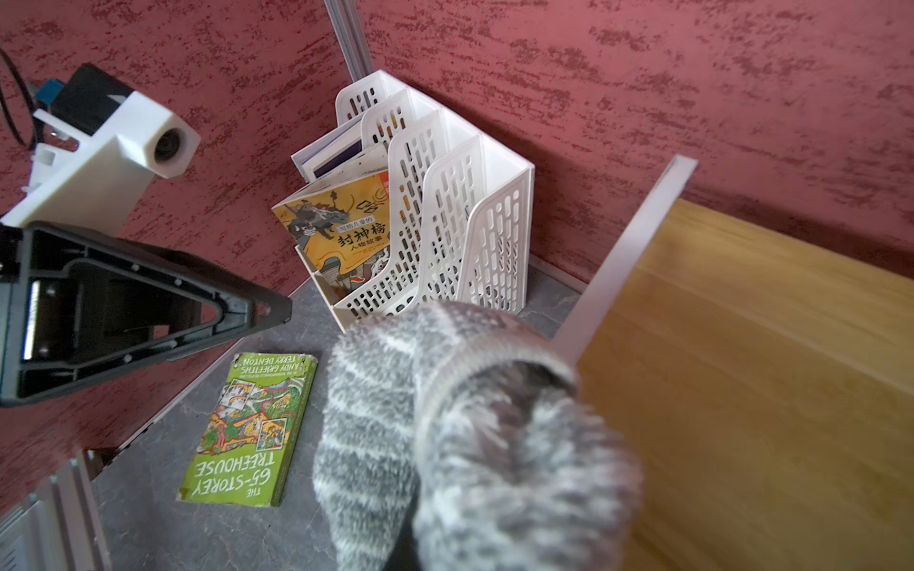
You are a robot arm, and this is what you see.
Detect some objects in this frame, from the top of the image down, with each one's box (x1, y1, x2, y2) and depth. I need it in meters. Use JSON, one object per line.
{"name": "white plastic file organizer", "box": [328, 71, 534, 330], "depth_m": 0.407}
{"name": "yellow book", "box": [273, 171, 390, 298], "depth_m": 0.469}
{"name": "green book", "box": [178, 353, 317, 507], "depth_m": 0.456}

